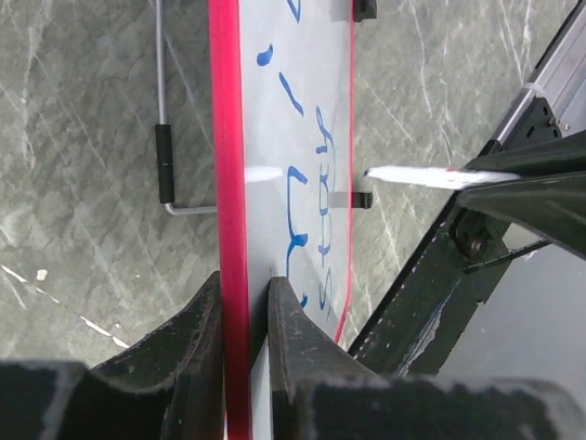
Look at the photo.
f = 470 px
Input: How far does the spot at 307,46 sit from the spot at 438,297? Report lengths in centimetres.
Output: Roughly 36.3 centimetres.
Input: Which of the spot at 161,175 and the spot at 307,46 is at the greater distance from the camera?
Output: The spot at 161,175.
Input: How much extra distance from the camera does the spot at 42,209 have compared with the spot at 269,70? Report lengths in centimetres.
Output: Roughly 14.1 centimetres.
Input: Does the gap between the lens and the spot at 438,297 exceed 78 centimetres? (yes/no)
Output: No.
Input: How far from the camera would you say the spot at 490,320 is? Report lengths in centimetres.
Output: Roughly 54.8 centimetres.
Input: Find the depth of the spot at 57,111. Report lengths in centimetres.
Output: Roughly 27.7 centimetres.
